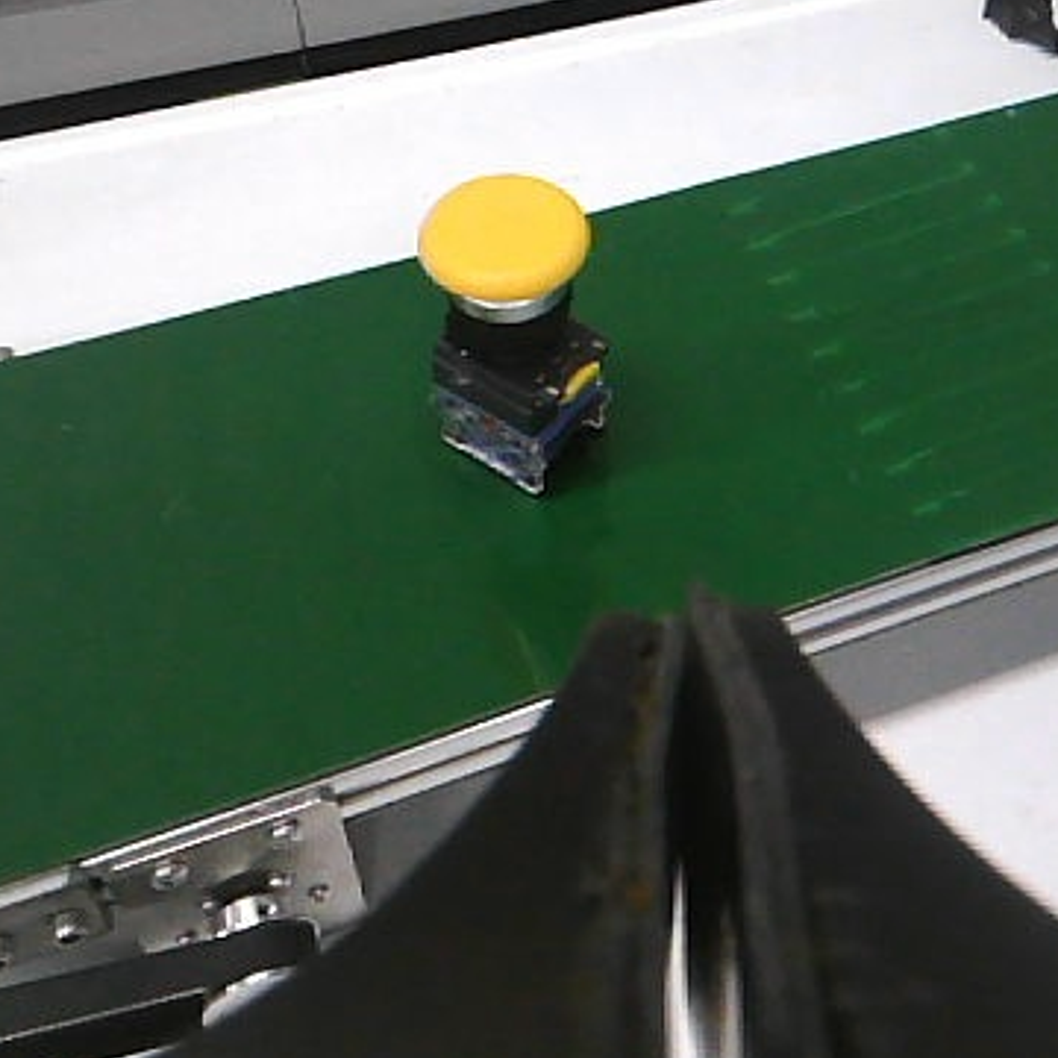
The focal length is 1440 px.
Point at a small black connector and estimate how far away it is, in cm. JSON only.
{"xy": [1015, 1], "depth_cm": 60.0}
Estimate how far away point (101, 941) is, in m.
0.308
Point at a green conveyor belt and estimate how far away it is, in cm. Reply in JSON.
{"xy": [74, 601], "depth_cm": 34.3}
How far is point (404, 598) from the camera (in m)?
0.345
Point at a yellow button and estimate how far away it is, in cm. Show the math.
Position in the image: (506, 236)
Opposite edges: (421, 238), (589, 238)
Span in pixels = 589 - 421 = 168 px
Actual span ≈ 3.6 cm
Distance from the camera = focal length * actual span / span in pixels = 1440 * 3.6 / 168 = 30.9 cm
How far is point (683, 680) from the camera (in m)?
0.114
